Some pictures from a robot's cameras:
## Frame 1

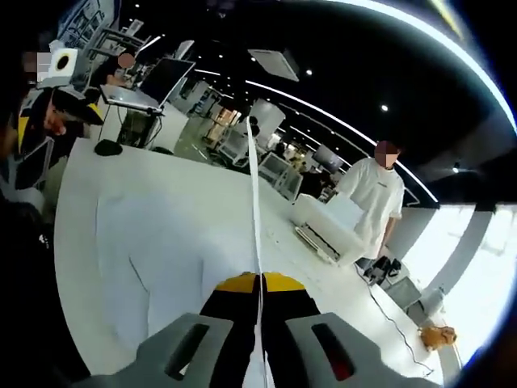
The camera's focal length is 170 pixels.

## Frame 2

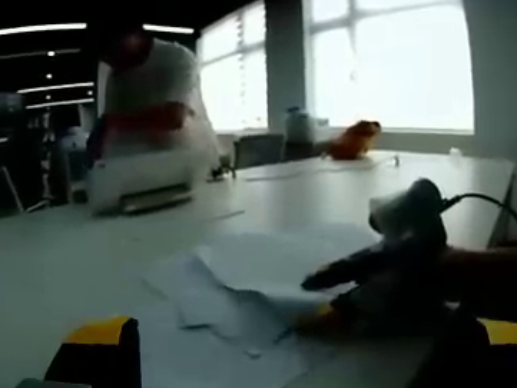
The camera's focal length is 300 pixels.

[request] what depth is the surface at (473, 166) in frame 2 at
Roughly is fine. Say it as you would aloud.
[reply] one hundred twenty-four centimetres
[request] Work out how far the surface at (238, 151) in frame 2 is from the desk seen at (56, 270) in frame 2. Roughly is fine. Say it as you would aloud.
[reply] one hundred eighty-six centimetres
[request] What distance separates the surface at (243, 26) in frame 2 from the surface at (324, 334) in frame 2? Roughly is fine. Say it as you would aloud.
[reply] four hundred twenty centimetres
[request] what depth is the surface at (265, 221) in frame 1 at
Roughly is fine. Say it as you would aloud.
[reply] sixty-five centimetres
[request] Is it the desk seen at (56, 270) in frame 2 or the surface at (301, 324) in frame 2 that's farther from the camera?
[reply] the desk seen at (56, 270) in frame 2
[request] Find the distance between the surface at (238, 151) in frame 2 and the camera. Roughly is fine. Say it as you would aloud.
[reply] two hundred twenty-four centimetres
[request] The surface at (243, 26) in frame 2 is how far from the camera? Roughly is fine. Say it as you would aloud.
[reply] three hundred seventy centimetres
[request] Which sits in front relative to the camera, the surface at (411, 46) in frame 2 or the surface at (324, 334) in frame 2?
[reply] the surface at (324, 334) in frame 2
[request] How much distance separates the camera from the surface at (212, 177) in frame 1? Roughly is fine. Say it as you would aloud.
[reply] seventy centimetres
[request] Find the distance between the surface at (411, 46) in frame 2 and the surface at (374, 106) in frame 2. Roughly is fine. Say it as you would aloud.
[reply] sixty-seven centimetres
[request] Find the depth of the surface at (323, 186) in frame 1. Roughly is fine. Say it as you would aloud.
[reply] two hundred thirty-five centimetres
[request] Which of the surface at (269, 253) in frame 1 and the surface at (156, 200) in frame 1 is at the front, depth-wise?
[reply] the surface at (156, 200) in frame 1
